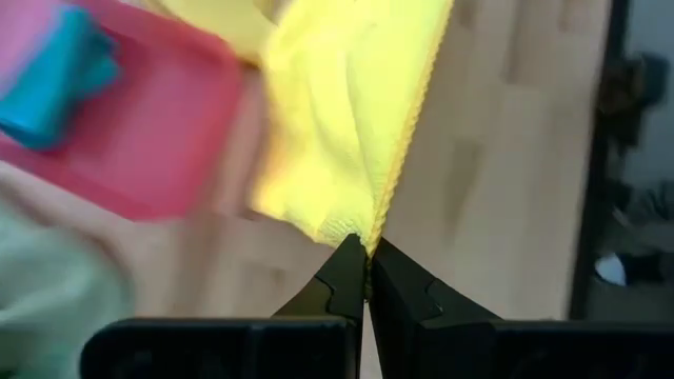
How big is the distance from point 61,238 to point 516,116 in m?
0.479

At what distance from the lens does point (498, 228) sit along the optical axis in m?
0.346

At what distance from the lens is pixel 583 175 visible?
1.137 ft

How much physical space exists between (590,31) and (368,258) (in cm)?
42.8

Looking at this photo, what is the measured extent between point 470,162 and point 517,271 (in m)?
0.119

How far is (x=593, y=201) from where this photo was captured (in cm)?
34.2

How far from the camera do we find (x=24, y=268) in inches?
12.61

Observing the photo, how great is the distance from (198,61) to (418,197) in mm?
291

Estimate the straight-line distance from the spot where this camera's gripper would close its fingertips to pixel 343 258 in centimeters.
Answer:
2.7

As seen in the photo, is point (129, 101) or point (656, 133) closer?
point (656, 133)

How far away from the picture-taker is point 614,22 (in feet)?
1.191

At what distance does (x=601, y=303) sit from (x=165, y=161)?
0.474m

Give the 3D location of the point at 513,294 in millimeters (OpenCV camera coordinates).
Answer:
(174, 101, 338)

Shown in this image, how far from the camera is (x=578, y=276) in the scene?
0.335m

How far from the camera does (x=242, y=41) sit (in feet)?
1.230

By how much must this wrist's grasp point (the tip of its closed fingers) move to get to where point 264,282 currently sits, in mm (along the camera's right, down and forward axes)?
(-87, 74, 245)

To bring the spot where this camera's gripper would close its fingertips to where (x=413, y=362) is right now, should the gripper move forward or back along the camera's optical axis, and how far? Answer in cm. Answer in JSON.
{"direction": "back", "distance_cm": 4.7}

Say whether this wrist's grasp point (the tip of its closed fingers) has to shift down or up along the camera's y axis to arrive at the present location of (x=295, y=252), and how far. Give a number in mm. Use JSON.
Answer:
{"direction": "down", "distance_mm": 43}

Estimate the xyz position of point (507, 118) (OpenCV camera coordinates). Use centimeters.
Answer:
(17.8, -7.9, 35.9)

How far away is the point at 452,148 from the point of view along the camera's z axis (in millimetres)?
359

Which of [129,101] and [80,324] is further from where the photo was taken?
[129,101]

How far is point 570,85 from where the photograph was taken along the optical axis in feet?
1.177

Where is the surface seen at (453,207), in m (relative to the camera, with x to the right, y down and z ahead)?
(0.118, 0.015, 0.352)

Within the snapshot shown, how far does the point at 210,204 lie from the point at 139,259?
95 mm
